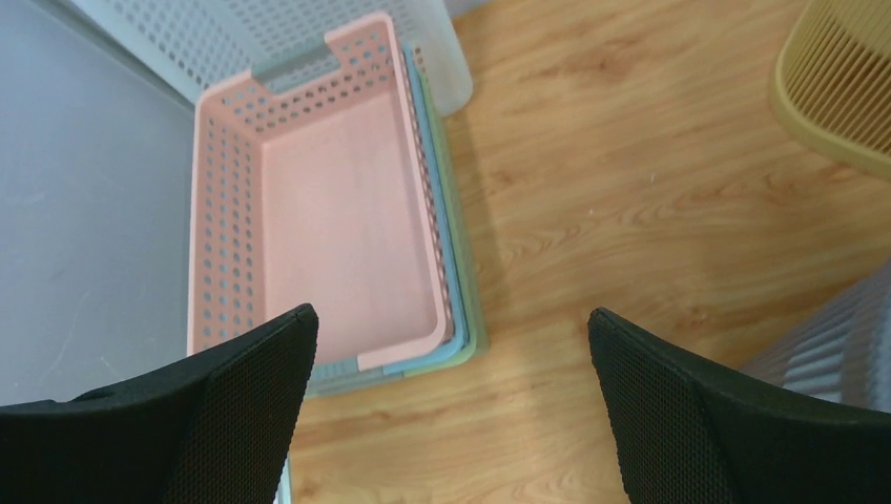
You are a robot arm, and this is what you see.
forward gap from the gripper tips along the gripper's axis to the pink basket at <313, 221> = 0.232 m
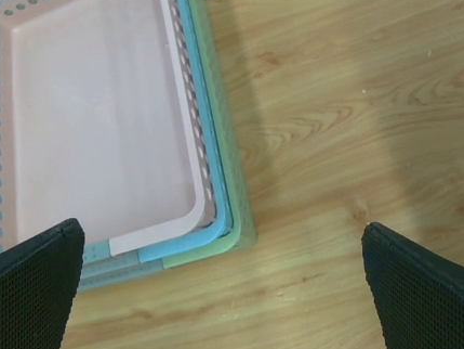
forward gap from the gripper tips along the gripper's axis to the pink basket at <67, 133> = 0.213 m
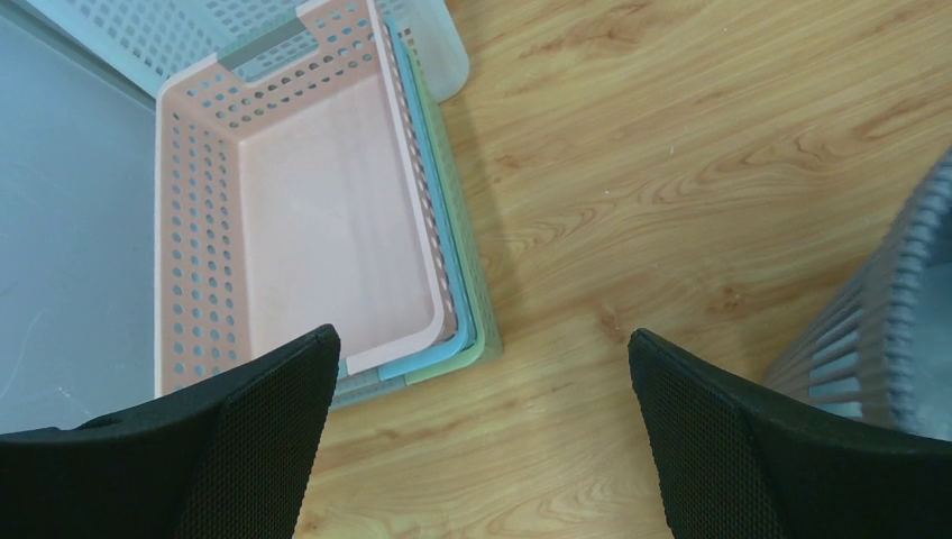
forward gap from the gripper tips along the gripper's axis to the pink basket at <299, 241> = 0.208 m
